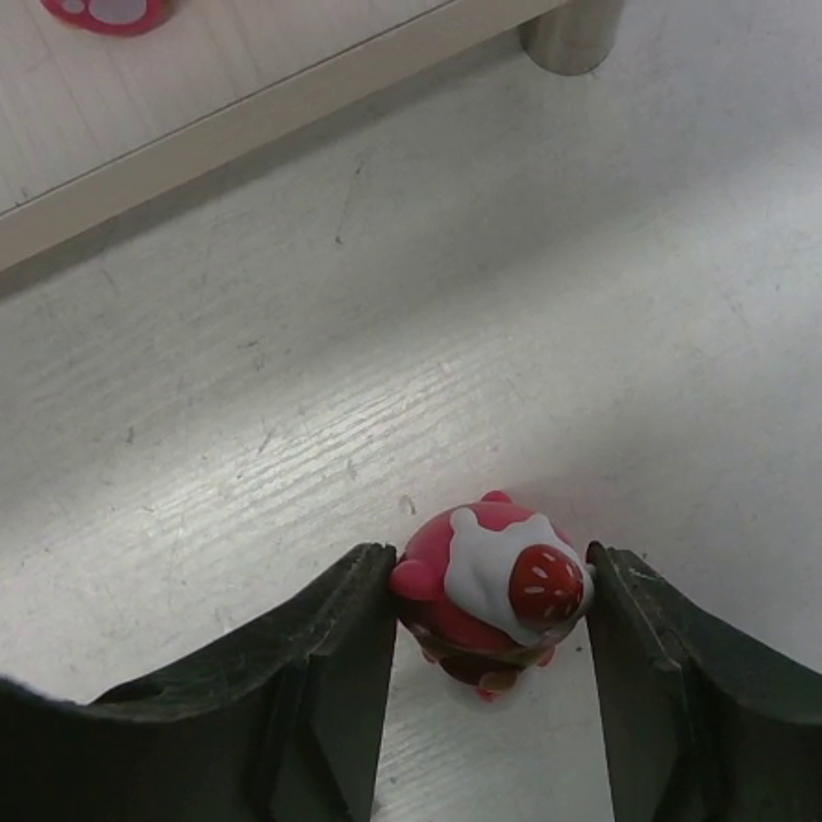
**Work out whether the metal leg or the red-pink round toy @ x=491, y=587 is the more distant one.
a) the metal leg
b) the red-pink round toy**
a

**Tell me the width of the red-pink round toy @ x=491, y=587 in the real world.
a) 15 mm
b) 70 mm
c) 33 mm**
c

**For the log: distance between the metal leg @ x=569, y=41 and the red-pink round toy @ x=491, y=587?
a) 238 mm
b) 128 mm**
b

